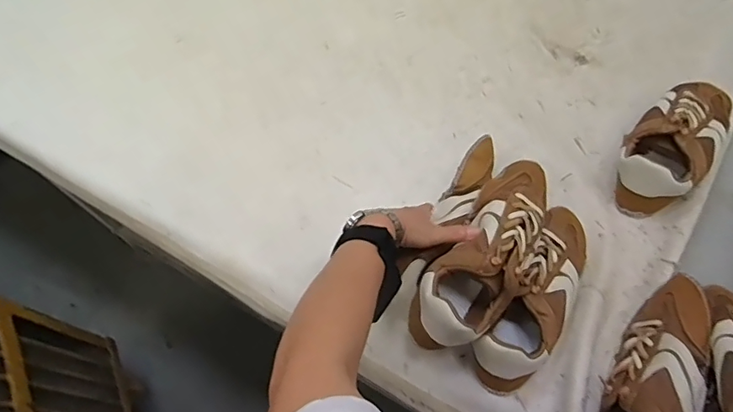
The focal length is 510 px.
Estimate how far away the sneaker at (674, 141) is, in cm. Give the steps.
Opposite edges: (723, 90), (618, 209)
True size across the view ~ 20.9 cm
Size in pixels = sqrt((723 - 618)**2 + (209 - 90)**2) = 159 px
Depth = focal length * true size / size in pixels = 510 * 20.9 / 159 = 67.0 cm
